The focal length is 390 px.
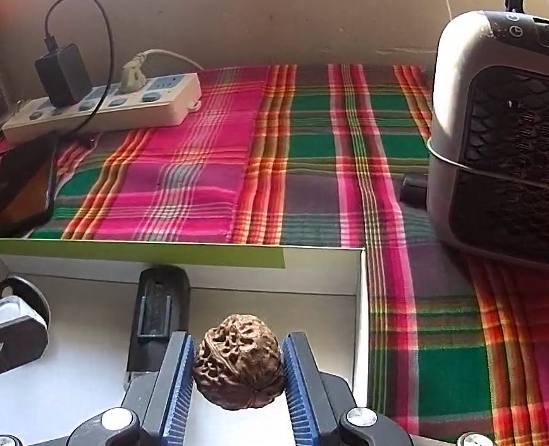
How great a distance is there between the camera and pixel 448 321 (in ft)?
0.59

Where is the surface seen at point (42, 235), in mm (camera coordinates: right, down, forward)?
(-177, 7, 260)

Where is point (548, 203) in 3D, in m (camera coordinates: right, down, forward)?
(0.136, -0.012, 0.158)

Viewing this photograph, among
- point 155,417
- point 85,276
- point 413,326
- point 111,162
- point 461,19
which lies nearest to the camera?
point 155,417

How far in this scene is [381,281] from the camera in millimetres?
205

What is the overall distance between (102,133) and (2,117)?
0.29m

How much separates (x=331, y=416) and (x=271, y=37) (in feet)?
1.54

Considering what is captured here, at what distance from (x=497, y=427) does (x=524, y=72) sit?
0.15 m

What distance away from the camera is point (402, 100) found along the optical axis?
14.01 inches

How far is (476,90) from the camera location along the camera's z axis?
0.15m

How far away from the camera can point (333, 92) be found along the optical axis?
1.244 feet

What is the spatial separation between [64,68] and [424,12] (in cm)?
42.1

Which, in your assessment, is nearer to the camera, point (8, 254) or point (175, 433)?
point (175, 433)

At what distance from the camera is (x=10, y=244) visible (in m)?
0.21

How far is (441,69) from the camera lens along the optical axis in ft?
0.54

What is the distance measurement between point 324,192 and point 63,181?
0.23 m

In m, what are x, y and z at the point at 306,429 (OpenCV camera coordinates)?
(0.008, 0.044, 0.076)

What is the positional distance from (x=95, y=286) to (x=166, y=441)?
16.9 cm

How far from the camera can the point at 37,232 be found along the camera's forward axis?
26.4 cm

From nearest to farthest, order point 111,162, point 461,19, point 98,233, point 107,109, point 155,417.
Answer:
1. point 155,417
2. point 461,19
3. point 98,233
4. point 111,162
5. point 107,109

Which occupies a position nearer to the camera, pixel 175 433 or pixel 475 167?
pixel 175 433

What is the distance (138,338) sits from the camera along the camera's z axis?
0.533ft

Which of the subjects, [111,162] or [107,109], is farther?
[107,109]
